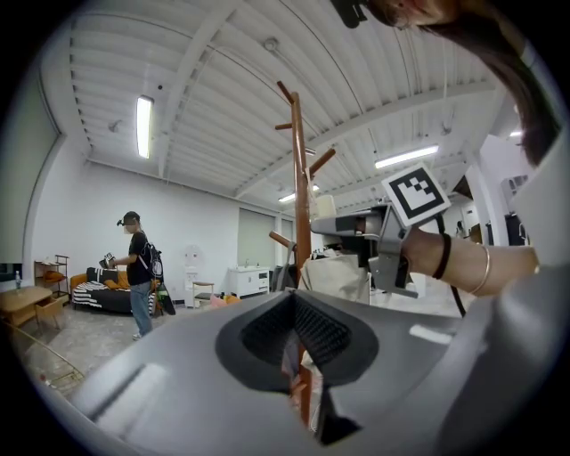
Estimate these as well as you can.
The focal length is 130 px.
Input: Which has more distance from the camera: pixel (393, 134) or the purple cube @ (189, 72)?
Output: I can't tell, because I don't see any purple cube.
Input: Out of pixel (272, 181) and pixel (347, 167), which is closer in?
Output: Pixel (347, 167).
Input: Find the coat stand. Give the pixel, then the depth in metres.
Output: (301, 197), 0.3 m
